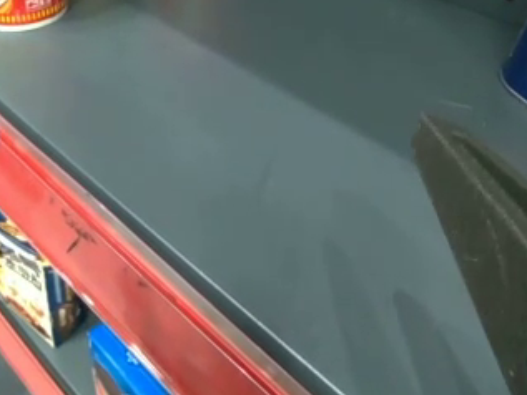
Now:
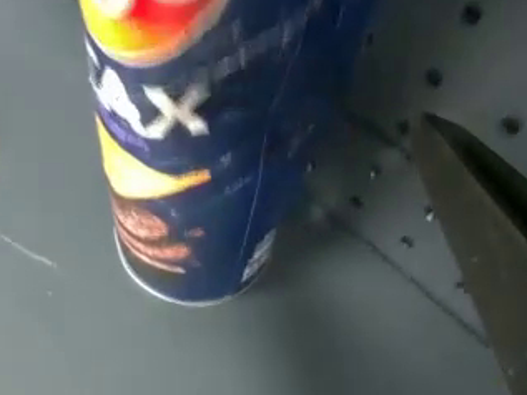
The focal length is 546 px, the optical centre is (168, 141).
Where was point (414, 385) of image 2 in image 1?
out of view
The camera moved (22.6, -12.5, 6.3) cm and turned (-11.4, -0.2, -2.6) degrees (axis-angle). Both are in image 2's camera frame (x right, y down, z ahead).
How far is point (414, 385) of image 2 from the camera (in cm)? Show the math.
Match in image 1: out of view, so can't triangulate
Depth by eye ≈ 21.6 cm
